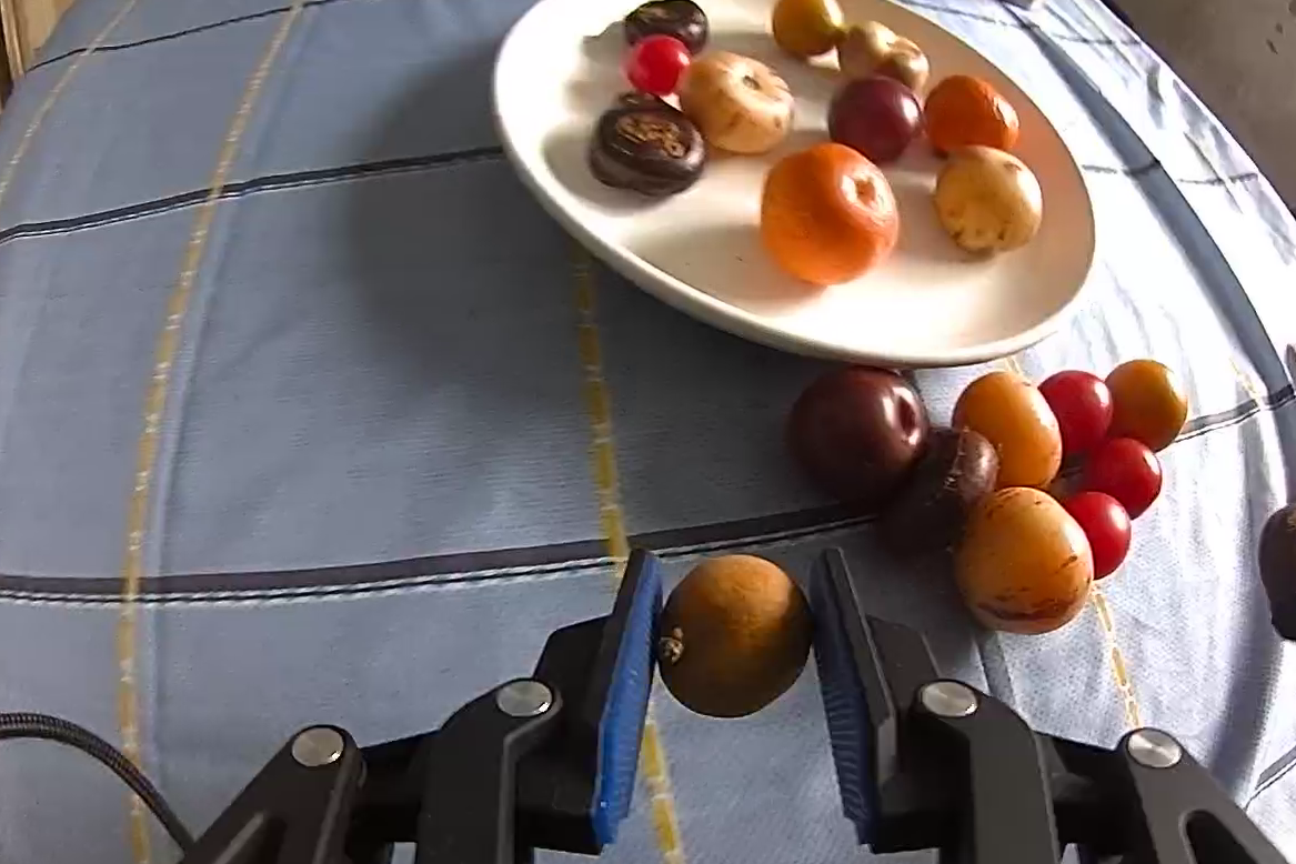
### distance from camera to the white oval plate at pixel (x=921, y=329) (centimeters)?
23.4 centimeters.

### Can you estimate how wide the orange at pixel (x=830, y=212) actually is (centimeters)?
4.6 centimeters.

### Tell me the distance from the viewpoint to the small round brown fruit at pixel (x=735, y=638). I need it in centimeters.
10.6 centimeters.

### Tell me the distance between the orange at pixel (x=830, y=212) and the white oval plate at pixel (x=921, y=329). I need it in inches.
2.3 inches.

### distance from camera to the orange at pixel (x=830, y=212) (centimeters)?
20.4 centimeters.

